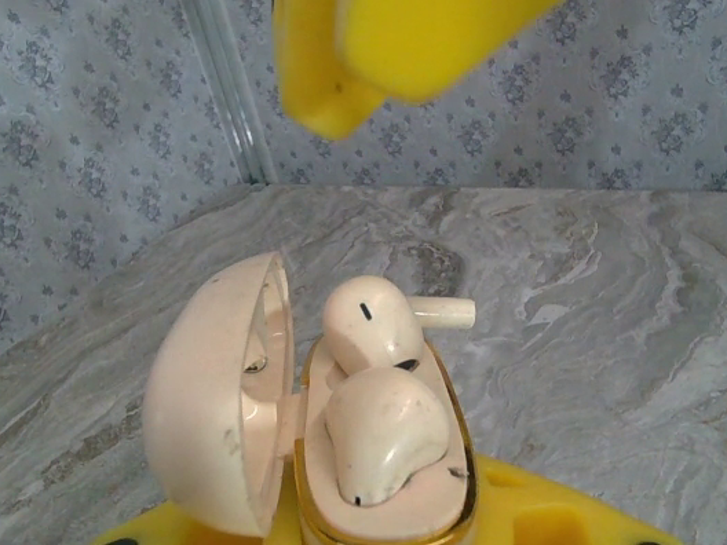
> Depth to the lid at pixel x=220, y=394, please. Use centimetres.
5.3 cm
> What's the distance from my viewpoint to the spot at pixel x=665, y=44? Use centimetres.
55.4 cm
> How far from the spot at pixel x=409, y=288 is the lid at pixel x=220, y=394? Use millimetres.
449 mm
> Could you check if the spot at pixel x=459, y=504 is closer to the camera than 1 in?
no
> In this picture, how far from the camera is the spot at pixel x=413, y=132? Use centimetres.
74.0 cm
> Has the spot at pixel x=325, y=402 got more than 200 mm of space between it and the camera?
no
